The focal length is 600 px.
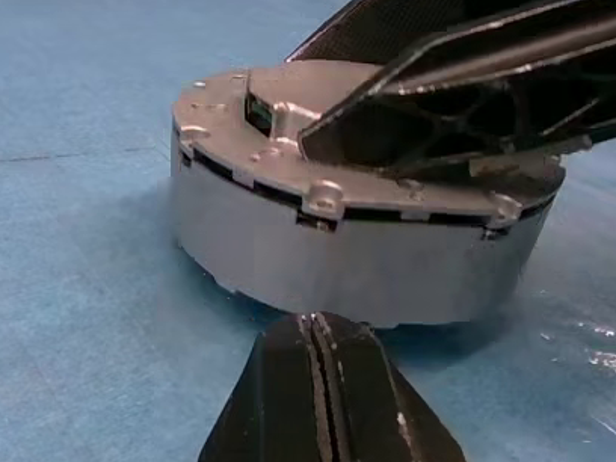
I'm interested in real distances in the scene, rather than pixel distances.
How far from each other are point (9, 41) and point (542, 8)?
23.5 cm

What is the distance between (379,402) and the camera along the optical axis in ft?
0.234

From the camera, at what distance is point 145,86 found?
0.245m

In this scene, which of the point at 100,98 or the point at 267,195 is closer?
the point at 267,195

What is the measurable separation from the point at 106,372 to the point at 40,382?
0.043 ft

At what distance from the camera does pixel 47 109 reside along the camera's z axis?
0.210m

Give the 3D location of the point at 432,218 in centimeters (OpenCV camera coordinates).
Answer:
(2.3, -0.2, 11.5)

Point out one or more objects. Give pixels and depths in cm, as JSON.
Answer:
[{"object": "motor housing", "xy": [343, 242], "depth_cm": 11.6}]

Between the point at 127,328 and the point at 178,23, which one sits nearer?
the point at 127,328

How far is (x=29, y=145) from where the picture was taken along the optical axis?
0.611 ft

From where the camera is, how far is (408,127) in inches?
4.40

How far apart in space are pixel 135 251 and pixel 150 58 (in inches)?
5.88

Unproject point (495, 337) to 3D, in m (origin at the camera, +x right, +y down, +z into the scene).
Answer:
(0.049, 0.028, 0.159)

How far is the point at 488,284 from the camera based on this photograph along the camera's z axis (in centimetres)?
13.2

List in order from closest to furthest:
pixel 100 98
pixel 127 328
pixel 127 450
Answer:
pixel 127 450, pixel 127 328, pixel 100 98

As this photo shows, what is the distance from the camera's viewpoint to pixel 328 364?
7.8 cm

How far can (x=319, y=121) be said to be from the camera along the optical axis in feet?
0.387

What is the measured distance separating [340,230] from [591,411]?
0.081 m
